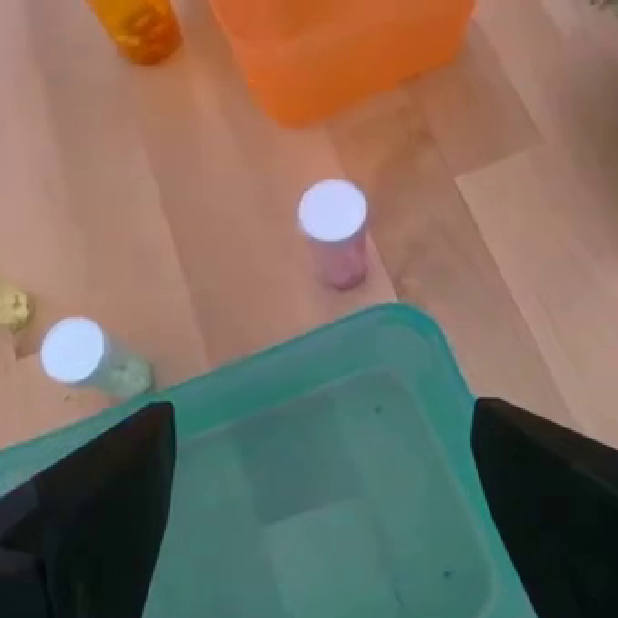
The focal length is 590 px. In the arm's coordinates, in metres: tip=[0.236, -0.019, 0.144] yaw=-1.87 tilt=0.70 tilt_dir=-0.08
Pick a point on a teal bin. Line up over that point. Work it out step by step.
Teal bin: at (336, 556)
Where the gripper would land: (368, 484)
Error right in the image: about -0.015 m
Error up in the image: about -0.030 m
Image right, in the arm's axes = (cos(yaw), sin(yaw)) = (cos(-1.87), sin(-1.87)) = (-0.295, -0.956)
Image up, in the arm's axes = (-sin(yaw), cos(yaw)) = (0.956, -0.295)
Move = error right * image right + error up * image up = -0.015 * (-0.295, -0.956) + (-0.030) * (0.956, -0.295) = (-0.024, 0.023) m
New position = tip + move = (0.236, -0.019) + (-0.024, 0.023) = (0.212, 0.004) m
Distance to move = sqrt((-0.024)^2 + 0.023^2) = 0.033 m
Lined up already (within 0.02 m)? 0.033 >= 0.02, so no
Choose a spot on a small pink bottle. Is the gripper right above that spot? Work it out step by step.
Small pink bottle: at (332, 210)
Where the gripper would land: (368, 484)
Error right in the image: about -0.006 m
Error up in the image: about 0.098 m
Image right, in the arm's axes = (cos(yaw), sin(yaw)) = (cos(-1.87), sin(-1.87)) = (-0.295, -0.956)
Image up, in the arm's axes = (-sin(yaw), cos(yaw)) = (0.956, -0.295)
Move = error right * image right + error up * image up = -0.006 * (-0.295, -0.956) + 0.098 * (0.956, -0.295) = (0.095, -0.023) m
New position = tip + move = (0.236, -0.019) + (0.095, -0.023) = (0.331, -0.042) m
Distance to move = sqrt(0.095^2 + (-0.023)^2) = 0.098 m
Lined up (within 0.02 m)? 0.098 >= 0.02, so no
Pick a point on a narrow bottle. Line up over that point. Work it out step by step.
Narrow bottle: at (88, 361)
Where the gripper would land: (368, 484)
Error right in the image: about -0.100 m
Error up in the image: about 0.042 m
Image right, in the arm's axes = (cos(yaw), sin(yaw)) = (cos(-1.87), sin(-1.87)) = (-0.295, -0.956)
Image up, in the arm's axes = (-sin(yaw), cos(yaw)) = (0.956, -0.295)
Move = error right * image right + error up * image up = -0.100 * (-0.295, -0.956) + 0.042 * (0.956, -0.295) = (0.070, 0.083) m
New position = tip + move = (0.236, -0.019) + (0.070, 0.083) = (0.306, 0.064) m
Distance to move = sqrt(0.070^2 + 0.083^2) = 0.109 m
Lined up already (within 0.02 m)? 0.109 >= 0.02, so no
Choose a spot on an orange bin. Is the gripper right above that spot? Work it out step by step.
Orange bin: at (323, 51)
Where the gripper would land: (368, 484)
Error right in the image: about -0.007 m
Error up in the image: about 0.180 m
Image right, in the arm's axes = (cos(yaw), sin(yaw)) = (cos(-1.87), sin(-1.87)) = (-0.295, -0.956)
Image up, in the arm's axes = (-sin(yaw), cos(yaw)) = (0.956, -0.295)
Move = error right * image right + error up * image up = -0.007 * (-0.295, -0.956) + 0.180 * (0.956, -0.295) = (0.174, -0.046) m
New position = tip + move = (0.236, -0.019) + (0.174, -0.046) = (0.410, -0.065) m
Distance to move = sqrt(0.174^2 + (-0.046)^2) = 0.180 m
Lined up (within 0.02 m)? 0.180 >= 0.02, so no
